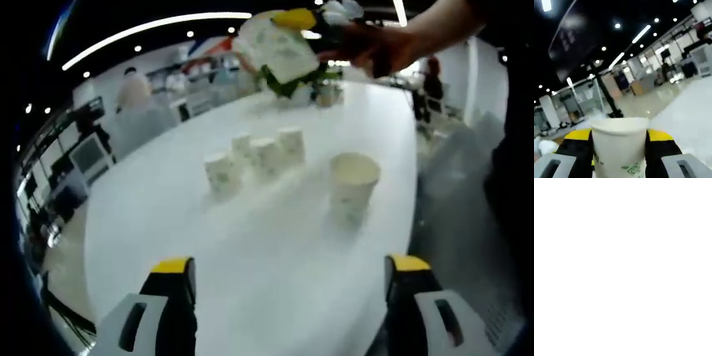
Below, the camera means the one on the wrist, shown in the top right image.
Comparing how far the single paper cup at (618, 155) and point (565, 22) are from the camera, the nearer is the single paper cup at (618, 155).
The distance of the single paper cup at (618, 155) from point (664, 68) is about 5.30m.
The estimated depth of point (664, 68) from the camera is 4.93m.
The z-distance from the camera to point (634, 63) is 5.60m.
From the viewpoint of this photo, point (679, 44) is 4.60m away.
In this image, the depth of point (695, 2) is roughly 2.78m.
